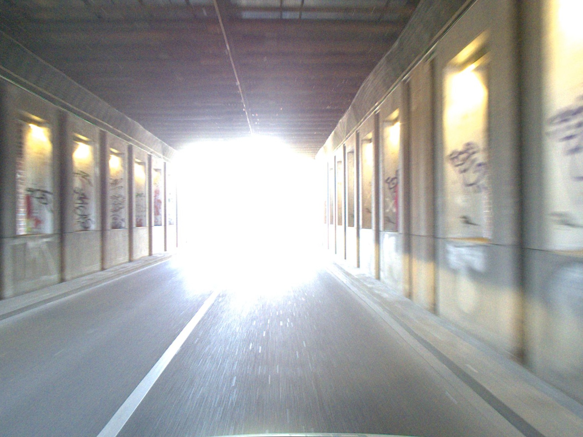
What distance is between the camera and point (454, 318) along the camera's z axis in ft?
26.3

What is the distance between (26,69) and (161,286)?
512 cm

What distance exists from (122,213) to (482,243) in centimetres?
1437

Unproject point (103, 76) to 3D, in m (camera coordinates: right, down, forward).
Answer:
(-4.22, -3.05, 13.21)

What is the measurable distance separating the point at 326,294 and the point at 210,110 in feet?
26.4

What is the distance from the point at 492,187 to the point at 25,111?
9134mm

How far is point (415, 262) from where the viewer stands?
399 inches

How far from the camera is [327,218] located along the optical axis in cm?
2867

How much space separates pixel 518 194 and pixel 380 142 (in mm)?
7884

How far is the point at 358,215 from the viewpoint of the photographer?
1720cm

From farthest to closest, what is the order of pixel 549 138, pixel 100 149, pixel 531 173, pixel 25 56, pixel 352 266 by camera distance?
pixel 352 266 > pixel 100 149 > pixel 25 56 > pixel 531 173 > pixel 549 138

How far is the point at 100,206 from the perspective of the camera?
16156 mm

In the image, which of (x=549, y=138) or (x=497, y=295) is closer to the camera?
(x=549, y=138)

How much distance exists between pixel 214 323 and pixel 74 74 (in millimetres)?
7378

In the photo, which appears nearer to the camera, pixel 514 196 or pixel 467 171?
pixel 514 196

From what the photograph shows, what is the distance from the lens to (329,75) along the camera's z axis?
44.1 feet

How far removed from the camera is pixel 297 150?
2914cm

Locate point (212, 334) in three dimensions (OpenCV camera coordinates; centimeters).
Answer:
(-103, 145, 767)

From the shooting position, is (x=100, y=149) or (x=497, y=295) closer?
(x=497, y=295)

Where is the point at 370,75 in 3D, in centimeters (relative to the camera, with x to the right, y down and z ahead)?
(179, -310, 1344)

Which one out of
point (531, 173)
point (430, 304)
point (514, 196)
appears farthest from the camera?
point (430, 304)

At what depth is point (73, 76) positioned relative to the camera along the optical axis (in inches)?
522

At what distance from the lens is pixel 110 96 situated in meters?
15.4
